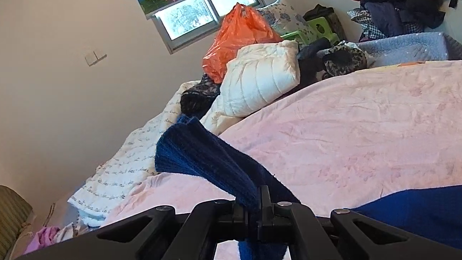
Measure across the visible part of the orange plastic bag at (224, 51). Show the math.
Real size ≈ 35.7 cm
Edges: (204, 70), (263, 18)
Size in pixels = √((263 - 204)² + (70 - 18)²) = 79 px
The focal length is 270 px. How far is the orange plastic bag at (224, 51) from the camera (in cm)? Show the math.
Distance = focal length · real size / size in pixels = 270 · 35.7 / 79 = 122.0 cm
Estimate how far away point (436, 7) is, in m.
1.253
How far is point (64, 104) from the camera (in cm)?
165.8
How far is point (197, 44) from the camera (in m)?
2.193
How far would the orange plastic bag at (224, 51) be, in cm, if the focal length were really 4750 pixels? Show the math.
Distance = focal length · real size / size in pixels = 4750 · 35.7 / 79 = 2146.5 cm
